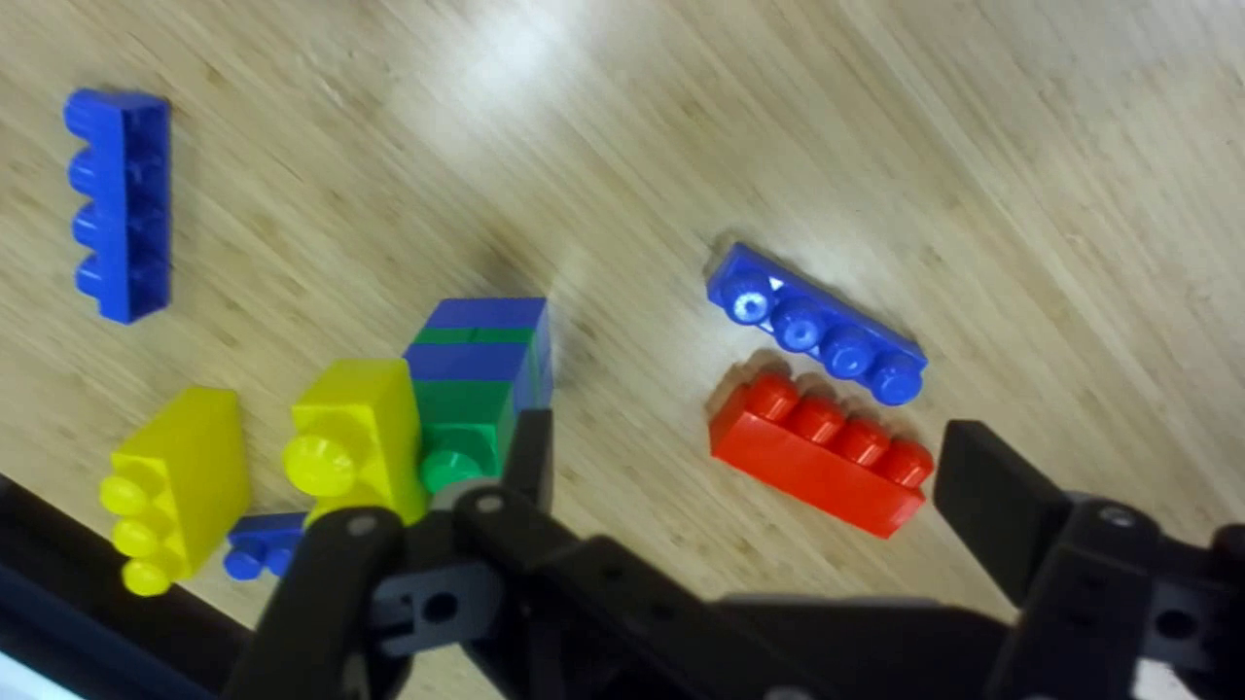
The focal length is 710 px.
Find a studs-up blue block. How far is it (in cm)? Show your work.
Location: (266, 536)
Edge pixels: (263, 514), (266, 568)
Span in pixels = √((266 − 263)² + (568 − 514)²) = 54 px
Real span ≈ 3.7 cm
Depth = focal length × real span / span in pixels = 710 × 3.7 / 54 = 48.6 cm
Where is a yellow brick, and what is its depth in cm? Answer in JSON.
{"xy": [175, 489], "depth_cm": 41.1}
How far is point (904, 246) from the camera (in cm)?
38.7
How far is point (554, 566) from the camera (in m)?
0.092
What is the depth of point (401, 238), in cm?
40.6
